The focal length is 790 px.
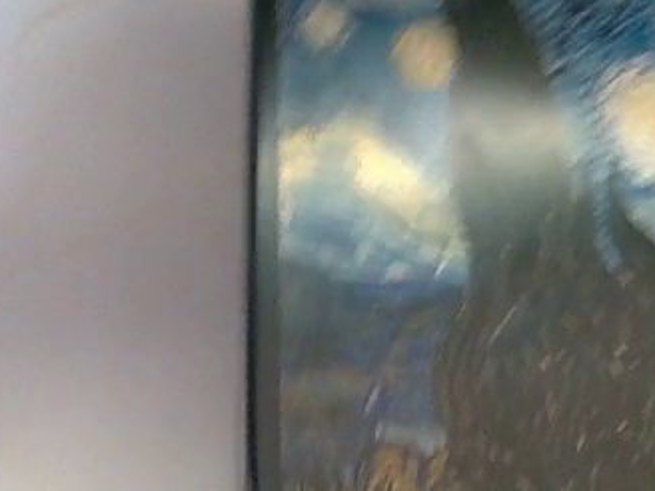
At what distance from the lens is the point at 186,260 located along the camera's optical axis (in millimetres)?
227

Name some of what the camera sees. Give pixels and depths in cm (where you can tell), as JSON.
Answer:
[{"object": "starry-night tin", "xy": [618, 236]}, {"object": "desk", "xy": [20, 236], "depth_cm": 22.3}]

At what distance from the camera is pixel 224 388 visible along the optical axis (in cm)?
21.5

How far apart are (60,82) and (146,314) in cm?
7.5

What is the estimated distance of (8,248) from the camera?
8.72 inches

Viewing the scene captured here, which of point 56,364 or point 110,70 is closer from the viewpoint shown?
point 56,364

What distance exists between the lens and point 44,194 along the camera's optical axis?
229mm

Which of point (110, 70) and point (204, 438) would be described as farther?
point (110, 70)

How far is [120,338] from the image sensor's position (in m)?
0.216

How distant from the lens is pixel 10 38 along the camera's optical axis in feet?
0.804

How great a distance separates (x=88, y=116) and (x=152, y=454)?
0.100 m

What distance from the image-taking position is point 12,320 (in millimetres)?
214

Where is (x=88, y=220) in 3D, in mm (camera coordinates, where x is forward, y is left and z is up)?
(228, 65, 6)

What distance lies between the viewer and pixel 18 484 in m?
0.199

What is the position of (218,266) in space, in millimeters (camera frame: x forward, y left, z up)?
(228, 30, -6)

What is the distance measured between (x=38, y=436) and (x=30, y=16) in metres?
0.125
